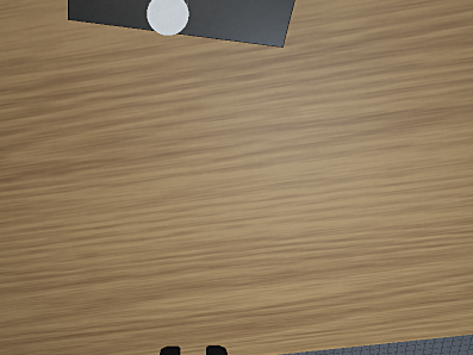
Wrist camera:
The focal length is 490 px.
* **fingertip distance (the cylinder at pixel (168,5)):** 26 centimeters
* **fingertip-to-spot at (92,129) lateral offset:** 9 centimeters left
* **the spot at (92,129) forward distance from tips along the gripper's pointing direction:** 34 centimeters
